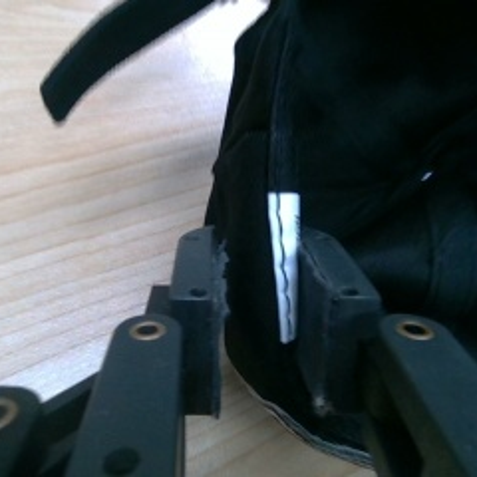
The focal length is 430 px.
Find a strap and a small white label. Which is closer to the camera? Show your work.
Strap: pixel (140, 20), depth ≈ 11.6 cm
Small white label: pixel (283, 201), depth ≈ 8.8 cm
Comparison: 8.8 < 11.6
Closer to the camera: small white label
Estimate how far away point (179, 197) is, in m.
0.169
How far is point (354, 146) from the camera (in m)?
0.123
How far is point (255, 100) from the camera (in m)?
0.092
